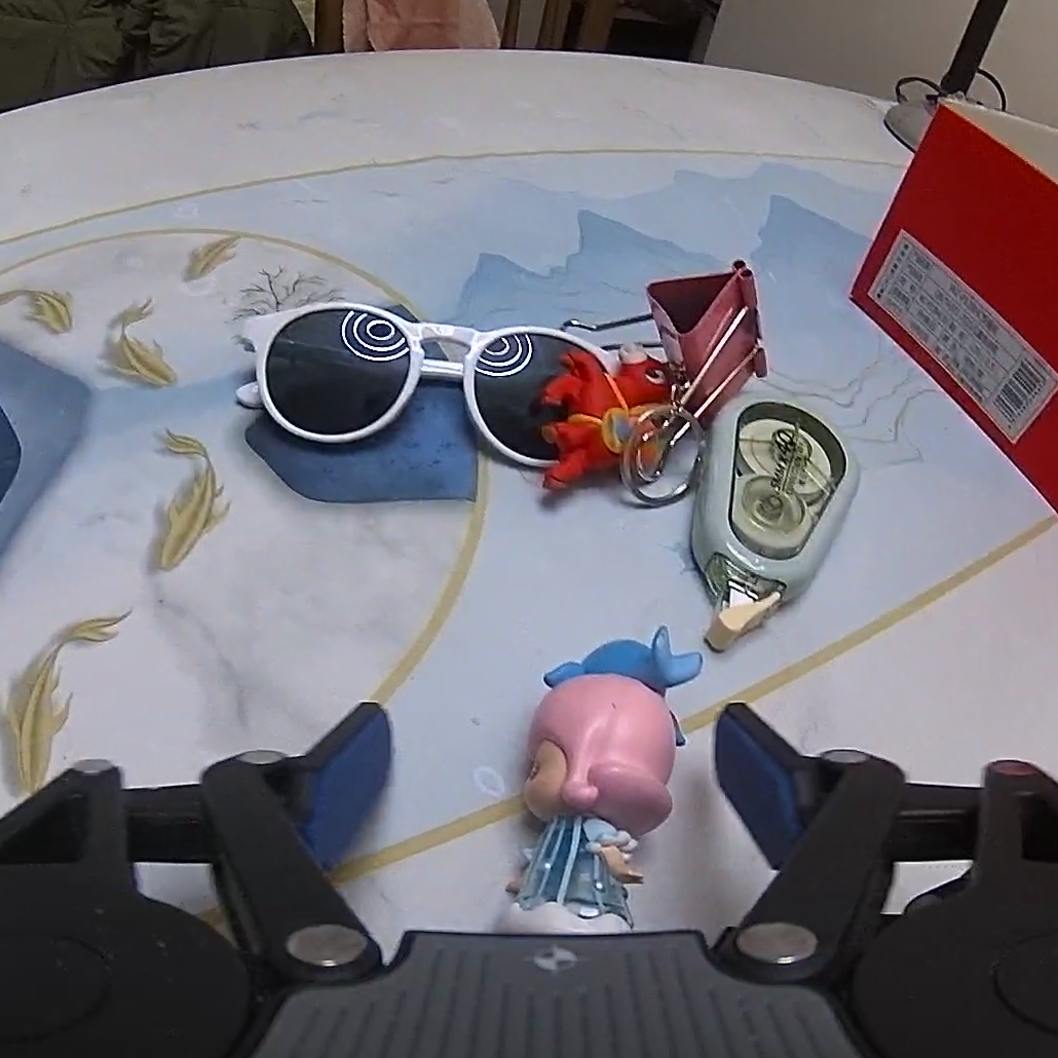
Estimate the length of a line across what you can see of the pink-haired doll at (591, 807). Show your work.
Actual size ≈ 2.8 cm
Edges: (524, 798), (666, 818)
Size in pixels = √((666 - 524)² + (818 - 798)²) = 143 px
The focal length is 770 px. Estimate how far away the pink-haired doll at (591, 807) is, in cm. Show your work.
Distance = focal length · actual size / size in pixels = 770 · 2.8 / 143 = 15.1 cm
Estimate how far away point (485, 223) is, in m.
0.315
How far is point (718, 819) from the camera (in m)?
0.172
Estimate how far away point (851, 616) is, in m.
0.218
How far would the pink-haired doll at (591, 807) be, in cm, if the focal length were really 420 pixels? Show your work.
Distance = focal length · actual size / size in pixels = 420 · 2.8 / 143 = 8.2 cm
